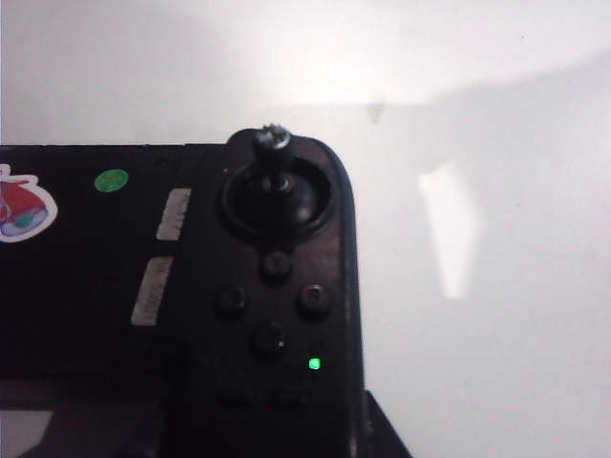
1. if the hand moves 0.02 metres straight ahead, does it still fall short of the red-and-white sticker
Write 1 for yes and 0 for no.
1
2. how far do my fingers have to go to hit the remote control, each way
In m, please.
The displacement from the fingertips to the remote control in the end-effector frame is 0.019 metres to the left, 0.023 metres up and 0.013 metres forward.
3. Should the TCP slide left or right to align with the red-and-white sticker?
Aligning the TCP with the red-and-white sticker requires a shift to the left.
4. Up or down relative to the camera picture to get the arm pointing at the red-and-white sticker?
In the wrist camera frame, the gripper points at the red-and-white sticker by going up.
